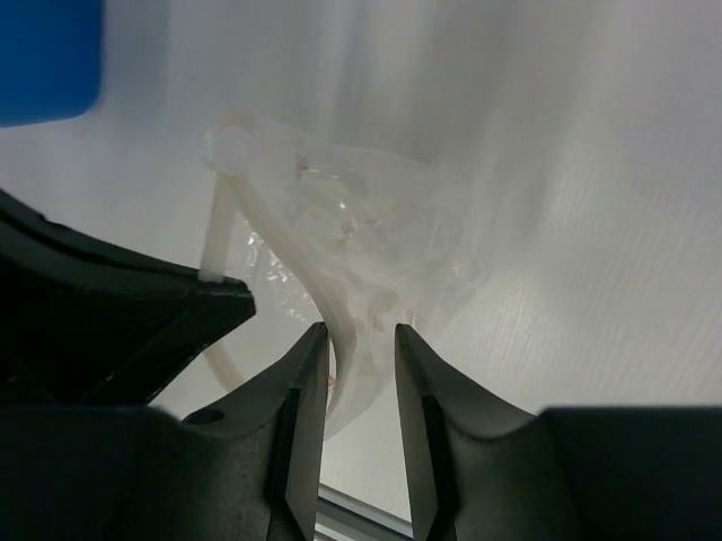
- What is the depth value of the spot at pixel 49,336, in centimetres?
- 12.9 cm from the camera.
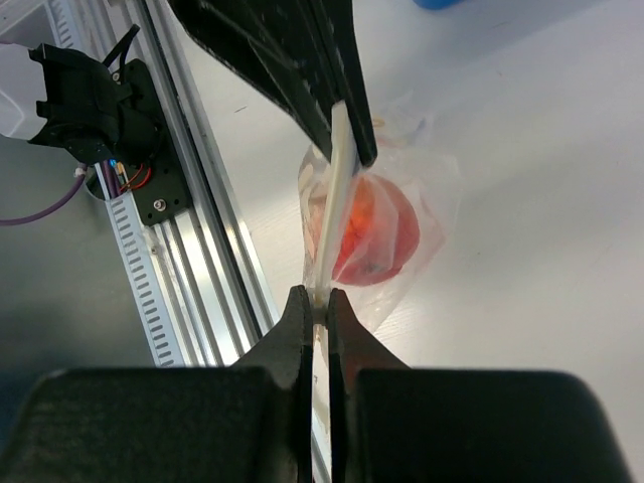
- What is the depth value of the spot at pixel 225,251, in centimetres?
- 44.7 cm from the camera.
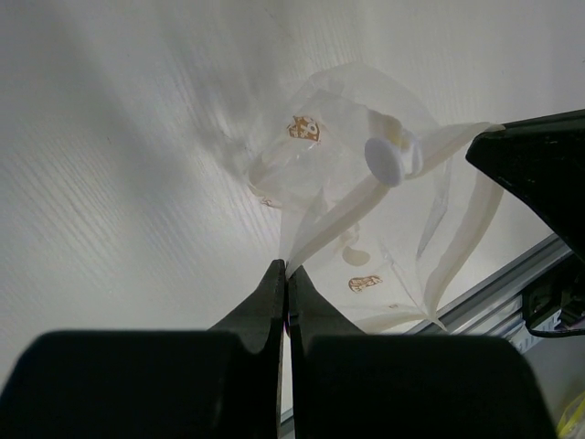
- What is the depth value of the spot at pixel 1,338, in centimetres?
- 21.7 cm from the camera.
